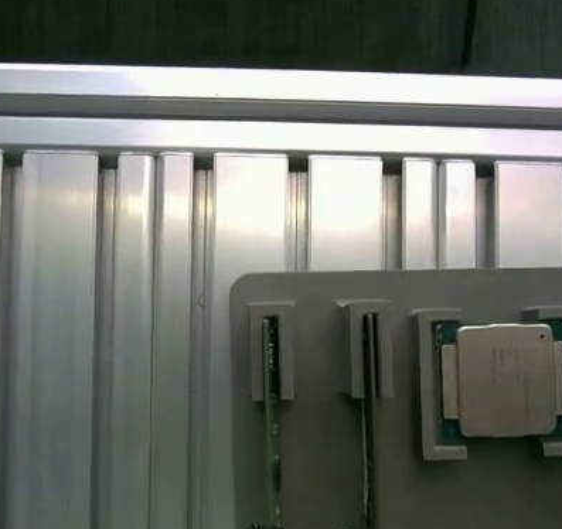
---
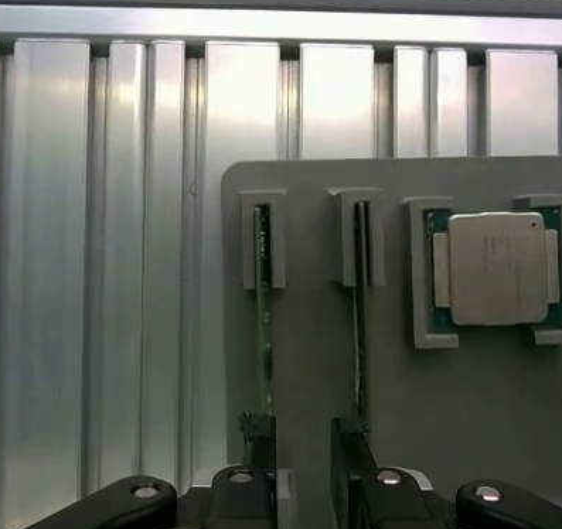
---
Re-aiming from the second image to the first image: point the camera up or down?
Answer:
up
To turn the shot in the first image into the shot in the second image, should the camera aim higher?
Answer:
no
